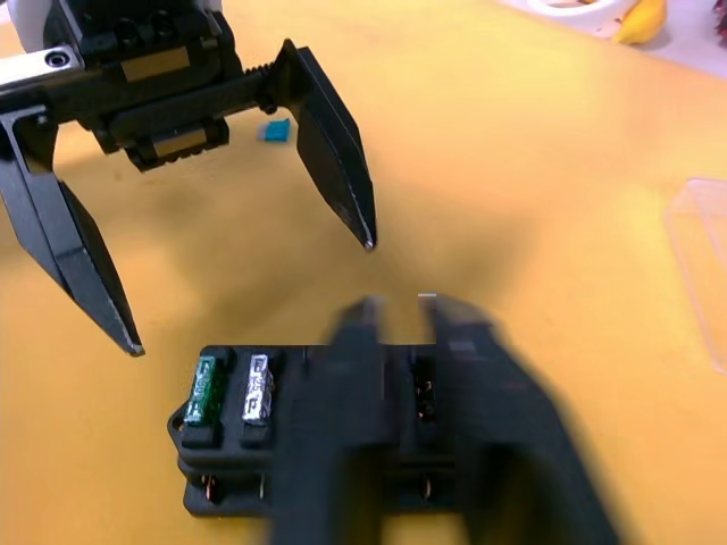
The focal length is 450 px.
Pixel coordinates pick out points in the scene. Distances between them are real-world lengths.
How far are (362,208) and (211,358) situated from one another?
63 millimetres

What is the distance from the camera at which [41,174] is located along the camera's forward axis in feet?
0.385

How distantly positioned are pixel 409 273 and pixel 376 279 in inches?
0.58

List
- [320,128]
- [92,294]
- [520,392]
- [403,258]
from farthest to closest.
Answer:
[403,258], [320,128], [92,294], [520,392]

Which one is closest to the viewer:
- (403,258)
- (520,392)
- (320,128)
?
(520,392)

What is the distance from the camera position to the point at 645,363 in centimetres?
16.3

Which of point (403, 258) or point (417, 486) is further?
point (403, 258)

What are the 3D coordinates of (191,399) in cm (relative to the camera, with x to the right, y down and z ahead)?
(-4.6, 3.5, 11.7)

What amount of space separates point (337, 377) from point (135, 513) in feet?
0.357

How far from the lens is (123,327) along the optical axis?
111mm

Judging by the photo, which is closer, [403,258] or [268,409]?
[268,409]

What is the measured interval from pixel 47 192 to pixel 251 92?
7.5cm

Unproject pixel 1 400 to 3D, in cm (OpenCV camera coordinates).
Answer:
(-13.0, 4.8, 15.7)

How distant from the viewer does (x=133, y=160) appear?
0.154m

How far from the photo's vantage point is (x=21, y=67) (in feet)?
0.398

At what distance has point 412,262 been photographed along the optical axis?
19.4cm

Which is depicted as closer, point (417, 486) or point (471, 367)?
point (471, 367)

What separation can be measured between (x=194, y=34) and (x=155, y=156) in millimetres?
47

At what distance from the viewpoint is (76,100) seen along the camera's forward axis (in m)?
0.130

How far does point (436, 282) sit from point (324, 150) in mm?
74

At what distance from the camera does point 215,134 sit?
0.164 meters

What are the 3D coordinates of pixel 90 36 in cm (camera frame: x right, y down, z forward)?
(-7.6, -6.4, 12.2)

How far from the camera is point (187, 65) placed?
0.457 ft
